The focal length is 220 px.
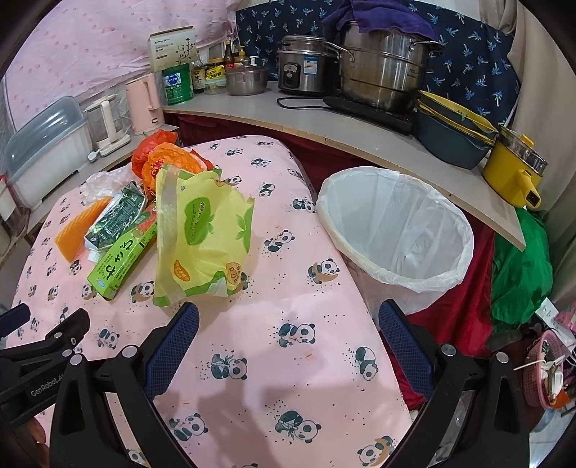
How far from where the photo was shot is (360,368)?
17.2 centimetres

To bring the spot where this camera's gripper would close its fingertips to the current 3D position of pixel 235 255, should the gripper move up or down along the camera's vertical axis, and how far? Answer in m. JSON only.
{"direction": "up", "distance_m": 0.024}

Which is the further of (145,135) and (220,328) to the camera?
(145,135)

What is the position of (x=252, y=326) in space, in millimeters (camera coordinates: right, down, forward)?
(-36, 81, 203)

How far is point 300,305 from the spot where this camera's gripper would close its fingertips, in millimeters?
93

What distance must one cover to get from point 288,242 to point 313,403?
0.592ft

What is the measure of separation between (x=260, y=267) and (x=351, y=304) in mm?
107

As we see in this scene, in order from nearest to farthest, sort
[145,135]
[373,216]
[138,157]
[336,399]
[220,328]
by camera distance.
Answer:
[336,399] < [220,328] < [138,157] < [373,216] < [145,135]

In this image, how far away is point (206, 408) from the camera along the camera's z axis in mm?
146

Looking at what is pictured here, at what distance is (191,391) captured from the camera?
155mm

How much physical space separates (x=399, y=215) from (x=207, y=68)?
3.778 ft

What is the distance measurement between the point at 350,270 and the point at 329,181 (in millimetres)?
158

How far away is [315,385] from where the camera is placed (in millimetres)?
164

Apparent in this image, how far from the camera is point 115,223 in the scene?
260 millimetres

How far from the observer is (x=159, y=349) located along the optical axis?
0.068 metres

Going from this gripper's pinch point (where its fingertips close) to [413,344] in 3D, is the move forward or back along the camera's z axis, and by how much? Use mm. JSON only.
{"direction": "back", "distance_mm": 57}

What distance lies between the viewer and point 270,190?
34.2 centimetres

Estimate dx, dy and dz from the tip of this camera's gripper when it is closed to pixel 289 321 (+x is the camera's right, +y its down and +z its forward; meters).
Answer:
(-0.002, 0.040, 0.077)

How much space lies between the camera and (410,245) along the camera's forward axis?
0.412 m

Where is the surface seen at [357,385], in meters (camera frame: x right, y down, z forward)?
(0.060, 0.126, 0.162)

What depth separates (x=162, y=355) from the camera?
69 mm

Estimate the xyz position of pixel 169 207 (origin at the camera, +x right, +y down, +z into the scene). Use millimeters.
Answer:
(-102, -30, 169)

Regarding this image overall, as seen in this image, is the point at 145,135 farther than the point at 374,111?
Yes

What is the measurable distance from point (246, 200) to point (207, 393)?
0.199 meters

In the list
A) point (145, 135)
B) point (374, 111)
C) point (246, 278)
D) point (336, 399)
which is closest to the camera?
point (336, 399)

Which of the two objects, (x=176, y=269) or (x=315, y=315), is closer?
(x=176, y=269)

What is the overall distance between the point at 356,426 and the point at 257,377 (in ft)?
0.327
